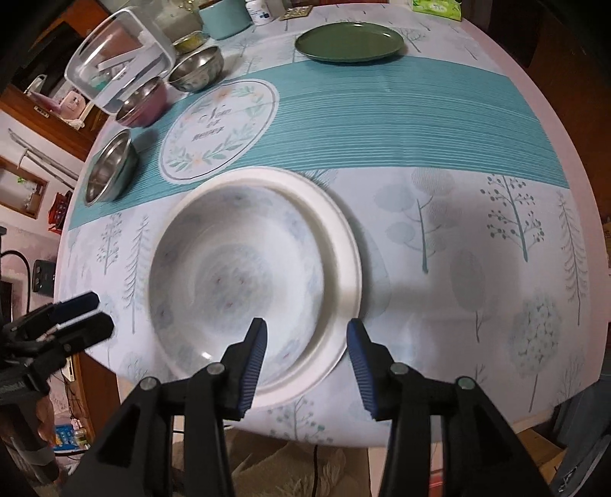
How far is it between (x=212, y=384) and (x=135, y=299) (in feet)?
0.84

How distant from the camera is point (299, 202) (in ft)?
0.65

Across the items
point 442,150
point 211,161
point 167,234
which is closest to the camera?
point 442,150

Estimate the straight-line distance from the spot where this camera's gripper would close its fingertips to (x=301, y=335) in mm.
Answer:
51

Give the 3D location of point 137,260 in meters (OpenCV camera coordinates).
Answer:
(-0.224, -0.004, 0.252)

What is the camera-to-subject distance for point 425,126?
0.646 feet

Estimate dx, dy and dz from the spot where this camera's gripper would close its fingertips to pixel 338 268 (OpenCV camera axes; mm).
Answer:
(23, -33, 46)

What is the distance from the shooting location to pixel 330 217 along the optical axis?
18.3 cm

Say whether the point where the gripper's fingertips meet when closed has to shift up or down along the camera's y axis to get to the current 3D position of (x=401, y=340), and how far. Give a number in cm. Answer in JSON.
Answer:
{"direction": "down", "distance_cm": 2.4}

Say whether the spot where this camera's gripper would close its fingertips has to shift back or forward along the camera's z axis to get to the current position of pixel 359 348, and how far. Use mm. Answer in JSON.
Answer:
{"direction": "back", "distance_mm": 33}

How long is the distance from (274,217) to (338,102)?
0.545 ft

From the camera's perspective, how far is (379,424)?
156 millimetres

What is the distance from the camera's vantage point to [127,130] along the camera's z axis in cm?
26.0

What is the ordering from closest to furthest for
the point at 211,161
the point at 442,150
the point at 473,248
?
the point at 473,248
the point at 442,150
the point at 211,161

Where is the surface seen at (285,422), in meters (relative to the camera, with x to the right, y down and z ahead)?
(-0.019, 0.142, 0.174)

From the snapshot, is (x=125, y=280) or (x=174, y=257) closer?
(x=174, y=257)

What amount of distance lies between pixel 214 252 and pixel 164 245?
0.06 meters

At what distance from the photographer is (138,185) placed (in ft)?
0.93

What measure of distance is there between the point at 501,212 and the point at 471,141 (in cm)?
8.7

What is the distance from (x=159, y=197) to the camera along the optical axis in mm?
263

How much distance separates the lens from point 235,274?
211 mm

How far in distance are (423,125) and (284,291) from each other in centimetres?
22.7

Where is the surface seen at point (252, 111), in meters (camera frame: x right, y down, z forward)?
(-0.071, -0.200, 0.255)

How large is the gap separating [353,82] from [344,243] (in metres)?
0.23

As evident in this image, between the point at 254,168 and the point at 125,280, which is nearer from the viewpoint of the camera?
the point at 254,168

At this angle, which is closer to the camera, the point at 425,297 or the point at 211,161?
the point at 425,297

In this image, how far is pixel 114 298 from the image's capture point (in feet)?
0.83
